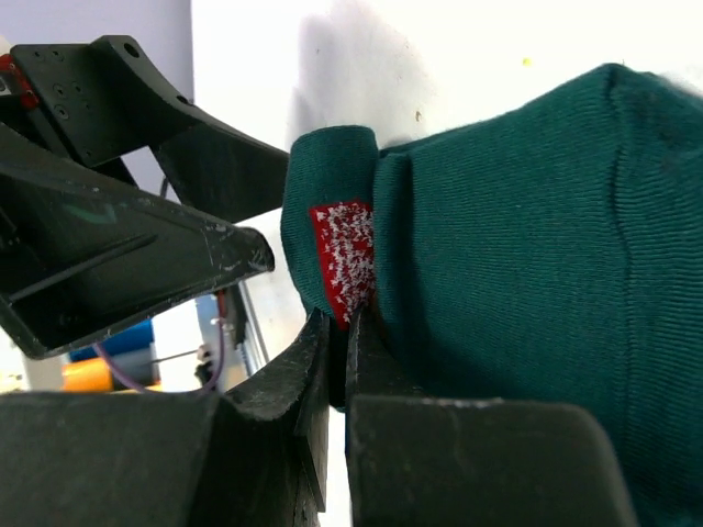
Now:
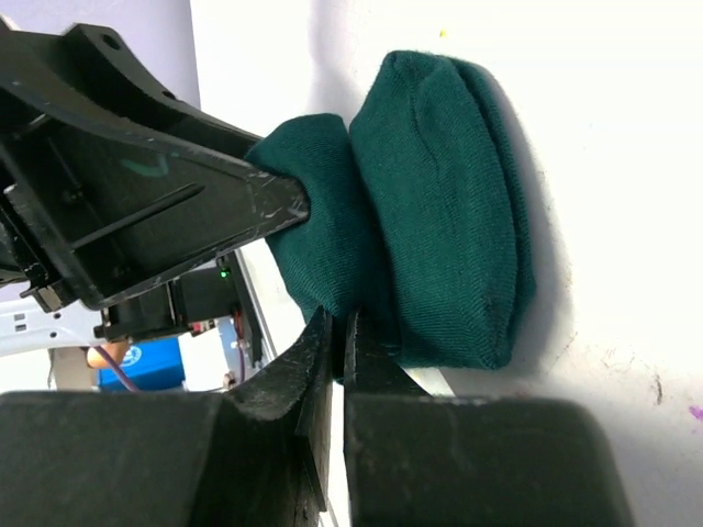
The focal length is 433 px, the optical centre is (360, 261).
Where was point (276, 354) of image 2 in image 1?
[262, 342]
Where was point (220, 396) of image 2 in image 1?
on the gripper
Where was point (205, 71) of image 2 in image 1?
[202, 33]
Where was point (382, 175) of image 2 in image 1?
[431, 208]
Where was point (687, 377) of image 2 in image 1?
out of view
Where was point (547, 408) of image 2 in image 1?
on the gripper
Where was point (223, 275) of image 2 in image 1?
hidden
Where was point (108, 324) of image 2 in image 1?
hidden
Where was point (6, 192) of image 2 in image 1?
out of view
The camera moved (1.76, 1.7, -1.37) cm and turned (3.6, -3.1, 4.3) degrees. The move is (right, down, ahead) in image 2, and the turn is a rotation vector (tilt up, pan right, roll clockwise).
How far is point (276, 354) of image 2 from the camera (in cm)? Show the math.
In image 1: (262, 342)
Lens distortion: small
Corrected for the turn = (262, 342) rotated by (-3.6, 3.1, -4.3) degrees = (292, 376)
Parallax in y = 376 − 354 = 22 px
Pixels from centre = 376 − 261 = 115 px
Depth = (focal length × move down − pixels from centre × move ahead) / parallax = (433 × 1.7 − 115 × (-1.37)) / 22 = (736.1 − (-157.55)) / 22 = 893.65 / 22 = 40.6 cm
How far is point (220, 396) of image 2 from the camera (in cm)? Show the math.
In image 1: it moves with the camera, so can't triangulate
Estimated depth ≈ 3.4 cm
